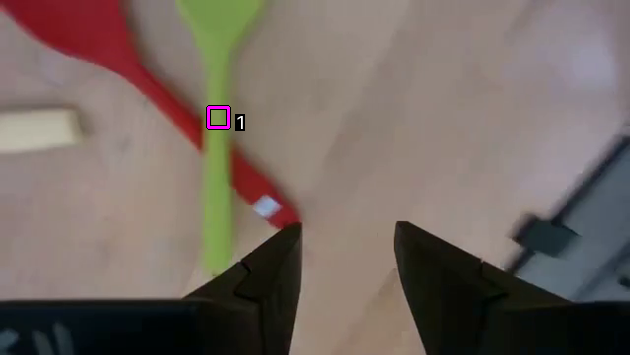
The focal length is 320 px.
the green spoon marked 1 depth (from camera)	17.1cm
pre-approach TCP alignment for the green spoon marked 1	6.4cm left and 2.7cm up
